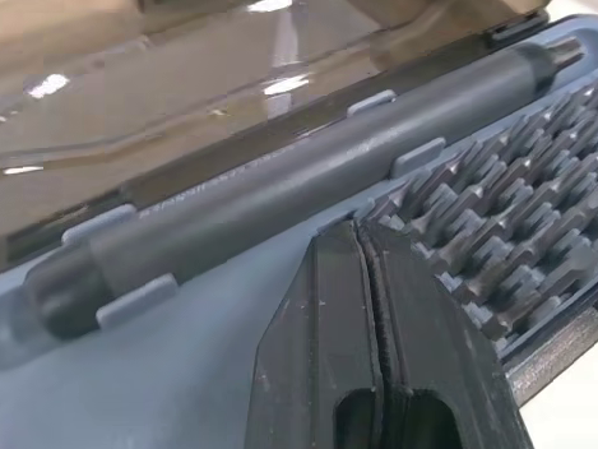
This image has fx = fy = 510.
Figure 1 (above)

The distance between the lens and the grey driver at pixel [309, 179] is 118mm.
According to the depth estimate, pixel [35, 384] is 97mm from the camera.
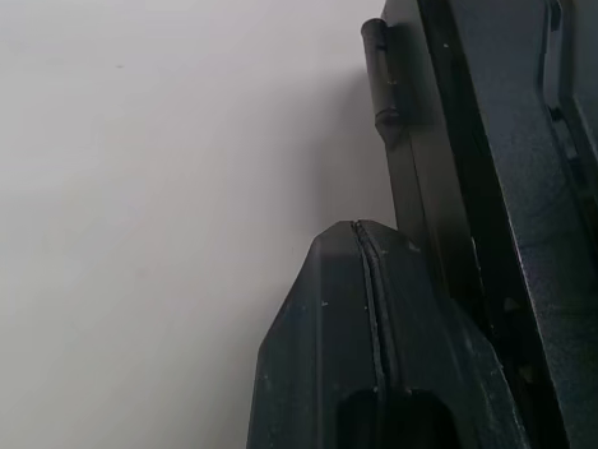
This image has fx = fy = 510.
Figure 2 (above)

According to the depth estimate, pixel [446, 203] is 82mm from the camera.
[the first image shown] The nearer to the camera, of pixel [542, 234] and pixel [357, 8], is pixel [542, 234].
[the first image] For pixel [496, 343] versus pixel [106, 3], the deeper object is pixel [106, 3].
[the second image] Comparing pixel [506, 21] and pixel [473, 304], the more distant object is pixel [506, 21].
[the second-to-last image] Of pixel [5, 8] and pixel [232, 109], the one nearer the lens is pixel [232, 109].
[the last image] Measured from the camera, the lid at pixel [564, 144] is 82mm away.
